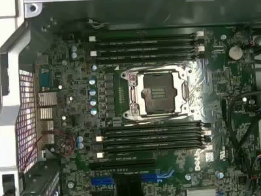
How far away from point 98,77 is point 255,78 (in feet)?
0.74

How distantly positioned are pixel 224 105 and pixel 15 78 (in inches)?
11.10

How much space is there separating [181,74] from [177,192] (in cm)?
16.5

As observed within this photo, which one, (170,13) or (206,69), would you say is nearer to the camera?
(170,13)

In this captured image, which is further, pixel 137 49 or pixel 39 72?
pixel 137 49

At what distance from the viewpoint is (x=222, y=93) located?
1.223 feet

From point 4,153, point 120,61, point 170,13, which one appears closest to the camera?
point 4,153

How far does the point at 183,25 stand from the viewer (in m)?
0.36

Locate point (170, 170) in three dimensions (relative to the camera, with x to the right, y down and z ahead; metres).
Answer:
(0.056, 0.101, 0.369)

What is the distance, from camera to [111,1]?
0.711 feet

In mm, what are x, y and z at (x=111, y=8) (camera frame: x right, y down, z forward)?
(-19, -87, 247)

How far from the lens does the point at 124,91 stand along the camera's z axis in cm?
36.0

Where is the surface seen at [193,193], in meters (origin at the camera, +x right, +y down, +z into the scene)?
(0.087, 0.132, 0.365)

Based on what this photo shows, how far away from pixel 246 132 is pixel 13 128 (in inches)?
11.76

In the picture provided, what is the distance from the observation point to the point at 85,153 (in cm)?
35.8

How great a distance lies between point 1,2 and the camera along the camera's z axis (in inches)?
7.91

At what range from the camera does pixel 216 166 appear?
374mm

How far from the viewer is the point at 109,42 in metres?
0.35

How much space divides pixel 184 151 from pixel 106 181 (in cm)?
11.7

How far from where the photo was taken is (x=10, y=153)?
0.669 ft

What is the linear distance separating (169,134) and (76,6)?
0.22 m

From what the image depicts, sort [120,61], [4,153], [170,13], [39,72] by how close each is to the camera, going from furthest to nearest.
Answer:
[120,61] > [39,72] > [170,13] > [4,153]

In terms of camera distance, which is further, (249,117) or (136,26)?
(249,117)
